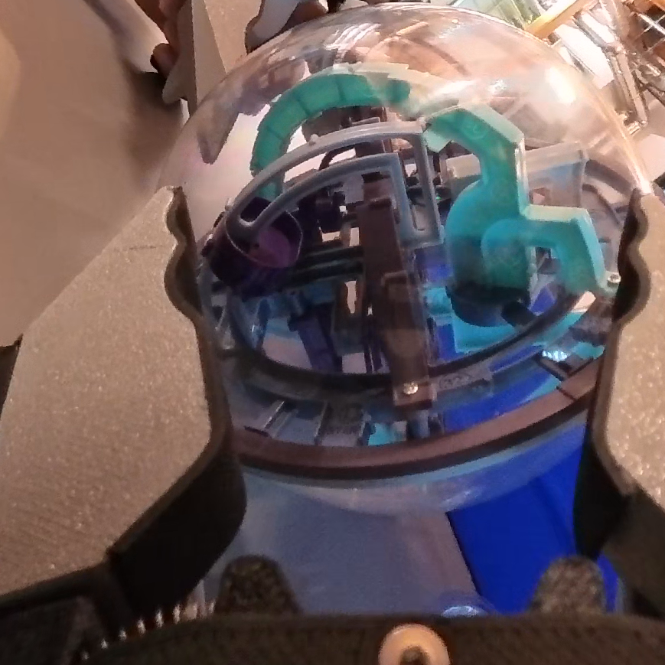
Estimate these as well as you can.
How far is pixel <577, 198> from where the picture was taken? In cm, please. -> ~12.8cm
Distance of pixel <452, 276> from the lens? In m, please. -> ~0.129m
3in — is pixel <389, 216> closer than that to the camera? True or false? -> false
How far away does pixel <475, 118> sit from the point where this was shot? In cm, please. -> ~12.9cm
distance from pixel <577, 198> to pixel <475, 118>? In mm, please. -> ~29mm
